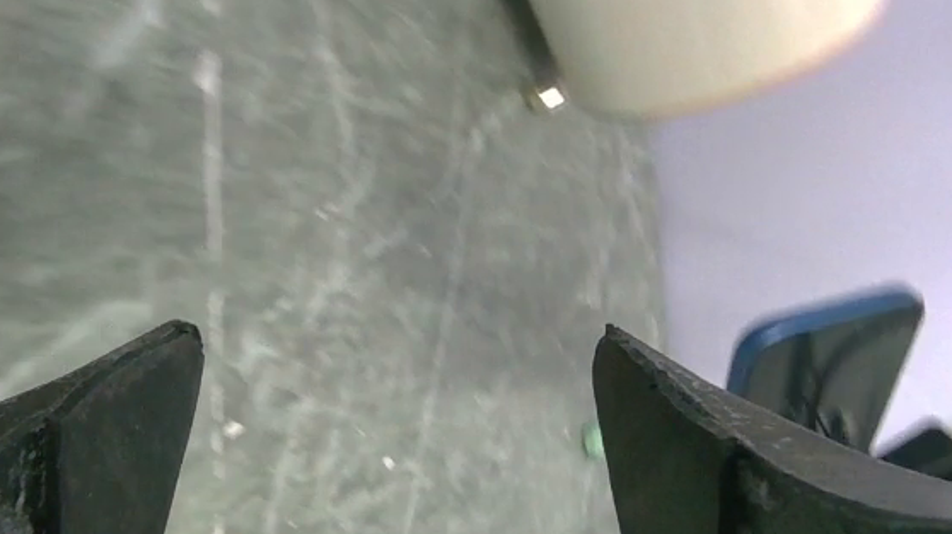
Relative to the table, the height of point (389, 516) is 0.0 cm.
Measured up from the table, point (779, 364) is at 22.3 cm.
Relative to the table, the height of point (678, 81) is 13.1 cm.
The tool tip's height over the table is 18.2 cm.
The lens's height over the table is 27.8 cm.
